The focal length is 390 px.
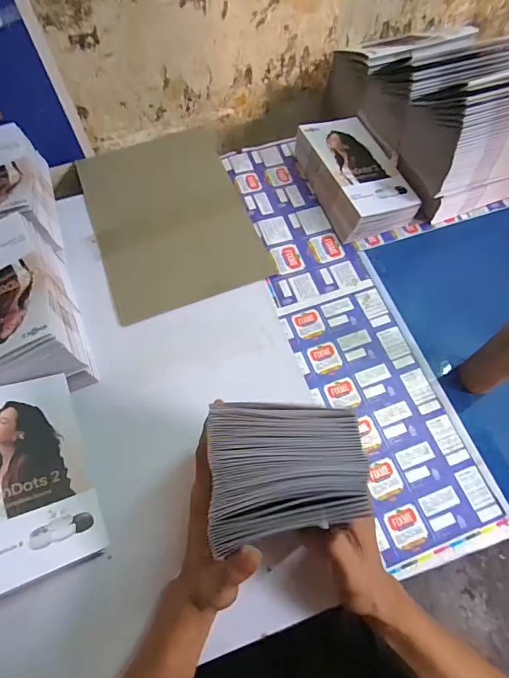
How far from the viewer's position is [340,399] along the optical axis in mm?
447

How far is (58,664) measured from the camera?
0.36m

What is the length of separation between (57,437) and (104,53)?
0.47m

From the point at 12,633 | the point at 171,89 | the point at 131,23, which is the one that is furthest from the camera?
the point at 171,89

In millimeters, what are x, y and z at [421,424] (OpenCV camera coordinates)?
(185, 94, 435)

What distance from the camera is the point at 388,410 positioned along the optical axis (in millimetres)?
443

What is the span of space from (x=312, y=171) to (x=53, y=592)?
58.9 cm

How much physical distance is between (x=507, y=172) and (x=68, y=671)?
2.382 ft

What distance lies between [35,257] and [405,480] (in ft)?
1.50

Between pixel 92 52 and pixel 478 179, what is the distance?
0.51 metres

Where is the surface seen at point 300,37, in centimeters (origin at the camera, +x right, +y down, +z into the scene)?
(6.6, -43.4, 56.8)

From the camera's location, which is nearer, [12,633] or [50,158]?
[12,633]

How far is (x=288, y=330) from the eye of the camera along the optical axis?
48.4 cm

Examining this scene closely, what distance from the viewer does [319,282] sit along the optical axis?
515mm

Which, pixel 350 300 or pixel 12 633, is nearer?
pixel 12 633

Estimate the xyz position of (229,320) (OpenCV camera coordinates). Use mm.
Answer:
(-32, -23, 492)

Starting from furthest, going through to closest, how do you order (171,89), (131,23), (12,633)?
1. (171,89)
2. (131,23)
3. (12,633)

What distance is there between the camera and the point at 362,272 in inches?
20.51

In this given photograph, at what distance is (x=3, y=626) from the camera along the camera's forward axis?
0.37m

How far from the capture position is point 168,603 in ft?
1.04

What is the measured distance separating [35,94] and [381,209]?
468mm

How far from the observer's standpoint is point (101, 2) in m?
0.45

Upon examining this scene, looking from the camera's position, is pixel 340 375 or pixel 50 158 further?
pixel 50 158
